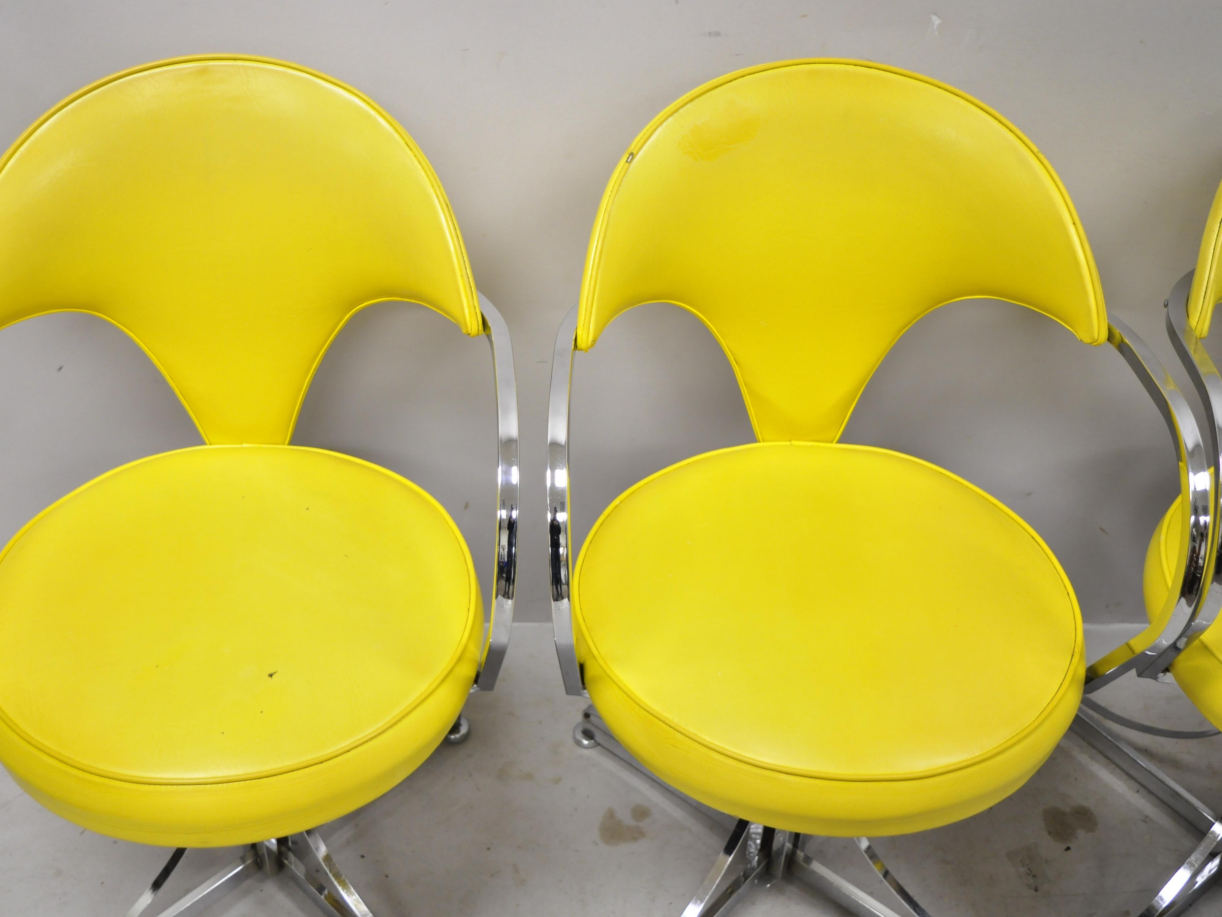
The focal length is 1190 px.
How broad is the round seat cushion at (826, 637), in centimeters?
44.2 centimeters
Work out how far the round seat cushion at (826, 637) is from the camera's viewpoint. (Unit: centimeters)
100.7 centimeters
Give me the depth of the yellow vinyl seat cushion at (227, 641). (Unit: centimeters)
100.4 centimeters
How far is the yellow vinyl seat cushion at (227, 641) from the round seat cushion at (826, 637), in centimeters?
50.9 centimeters
